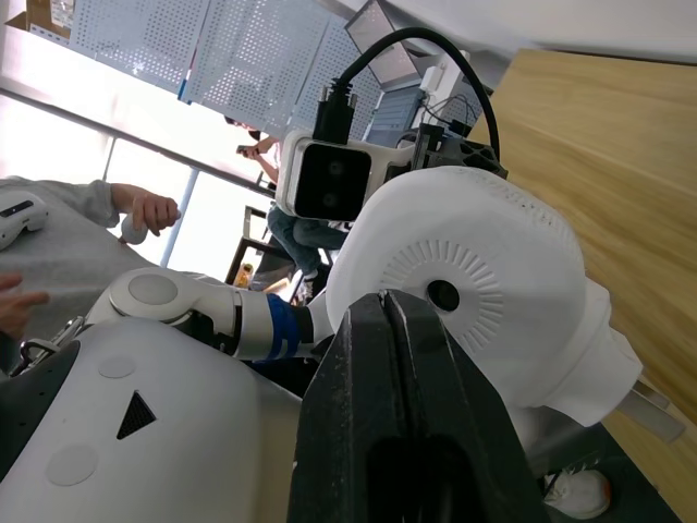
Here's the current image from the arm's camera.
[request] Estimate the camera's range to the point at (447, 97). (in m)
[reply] That's 0.913m.
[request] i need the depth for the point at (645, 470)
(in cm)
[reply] I'd say 32.0cm.
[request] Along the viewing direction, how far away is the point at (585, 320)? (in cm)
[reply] 11.1cm or so.
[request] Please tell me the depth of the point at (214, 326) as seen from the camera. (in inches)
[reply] Close to 14.1in.
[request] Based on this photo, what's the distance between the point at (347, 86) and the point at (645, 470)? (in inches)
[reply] About 13.8in, straight-line.
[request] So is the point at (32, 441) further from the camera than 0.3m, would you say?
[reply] no
